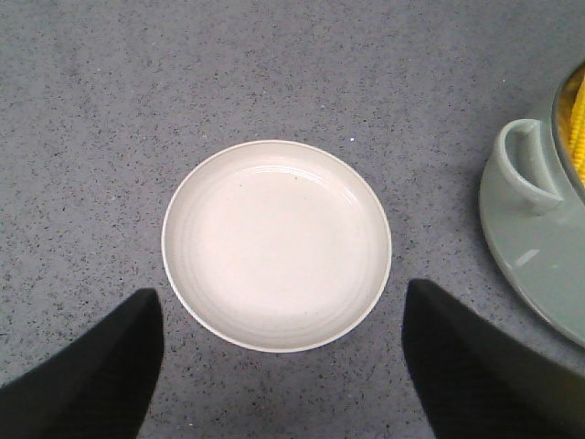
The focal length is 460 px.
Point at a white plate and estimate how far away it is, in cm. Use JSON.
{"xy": [277, 242], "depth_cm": 40.2}
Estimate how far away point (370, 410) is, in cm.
34.9
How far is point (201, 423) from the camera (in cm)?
33.4
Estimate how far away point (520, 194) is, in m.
0.324
